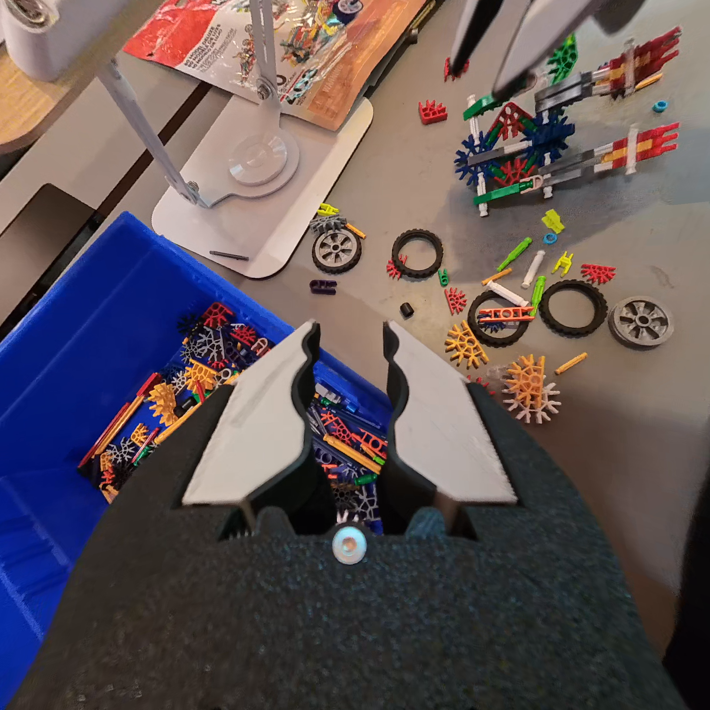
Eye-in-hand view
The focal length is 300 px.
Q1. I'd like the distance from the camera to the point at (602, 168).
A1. 23.7 cm.

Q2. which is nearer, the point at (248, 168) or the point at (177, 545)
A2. The point at (177, 545).

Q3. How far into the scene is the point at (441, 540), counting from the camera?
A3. 5.2 cm.

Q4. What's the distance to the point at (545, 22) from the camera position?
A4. 12.4 cm.

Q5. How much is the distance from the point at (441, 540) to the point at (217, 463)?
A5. 5.1 cm.

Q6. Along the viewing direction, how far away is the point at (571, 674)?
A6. 3.8 cm.

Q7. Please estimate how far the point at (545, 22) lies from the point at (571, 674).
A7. 20.6 cm.

